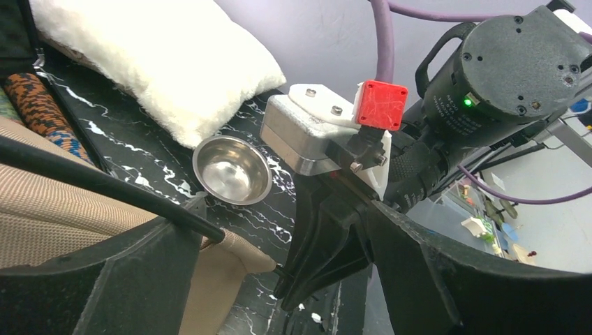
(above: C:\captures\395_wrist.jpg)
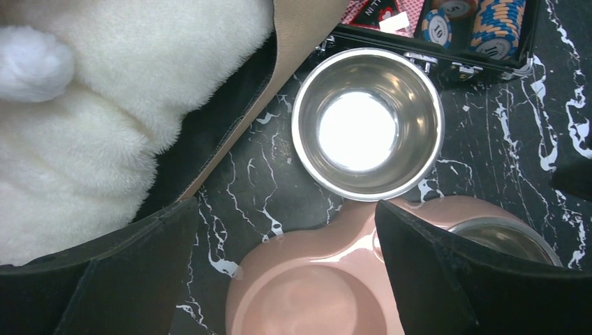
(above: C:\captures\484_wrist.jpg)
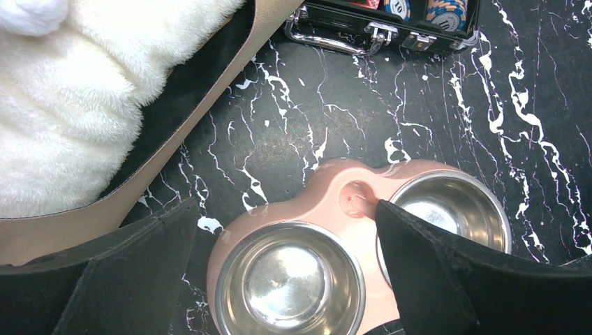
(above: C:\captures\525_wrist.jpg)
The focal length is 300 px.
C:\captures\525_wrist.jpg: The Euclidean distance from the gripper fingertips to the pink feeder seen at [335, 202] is 13 cm.
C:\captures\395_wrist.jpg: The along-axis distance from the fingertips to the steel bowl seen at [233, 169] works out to 25 cm.
